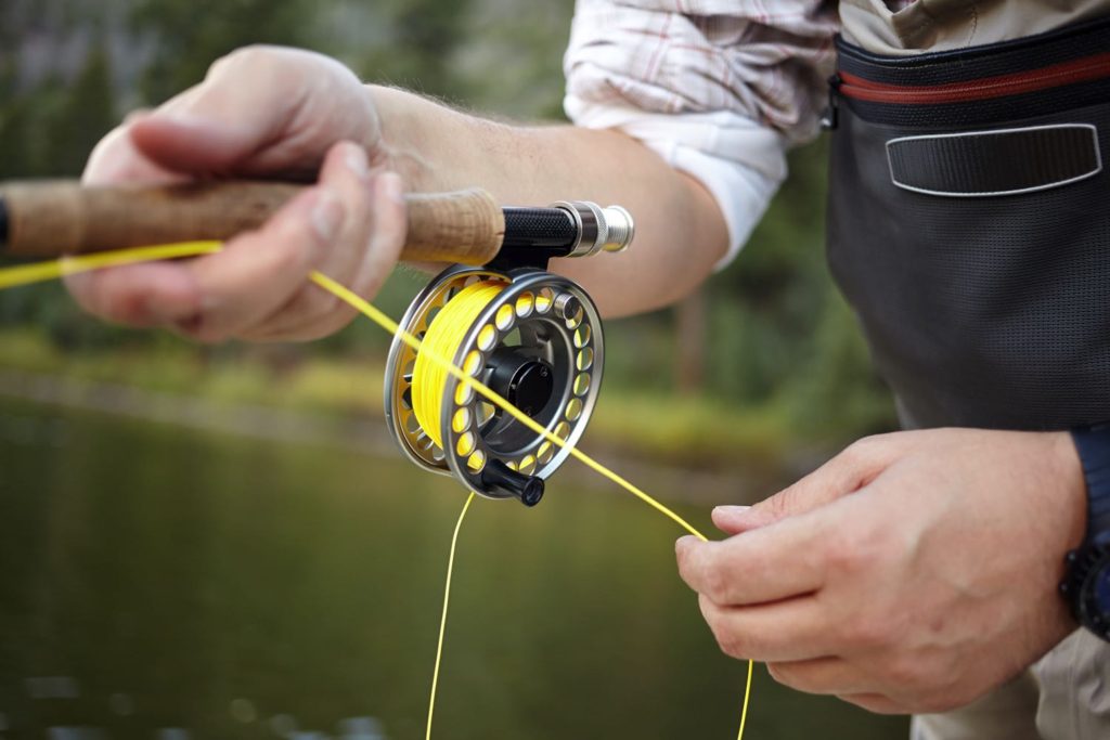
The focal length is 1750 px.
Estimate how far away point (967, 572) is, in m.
0.57
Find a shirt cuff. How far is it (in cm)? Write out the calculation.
Pixel: (706, 155)
Edge pixels: (568, 95), (775, 191)
Span in pixels = sqrt((775 - 568)^2 + (191 - 95)^2) = 228 px
True span: about 10.3 cm
Depth = focal length * true span / span in pixels = 1750 * 10.3 / 228 = 79.1 cm
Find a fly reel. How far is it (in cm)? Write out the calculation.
Pixel: (507, 359)
Edge pixels: (443, 471), (590, 205)
Span in pixels = sqrt((590 - 443)^2 + (471 - 205)^2) = 304 px
True span: about 11.1 cm
Depth = focal length * true span / span in pixels = 1750 * 11.1 / 304 = 63.9 cm
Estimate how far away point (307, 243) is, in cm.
52.6
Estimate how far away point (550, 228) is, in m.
0.63
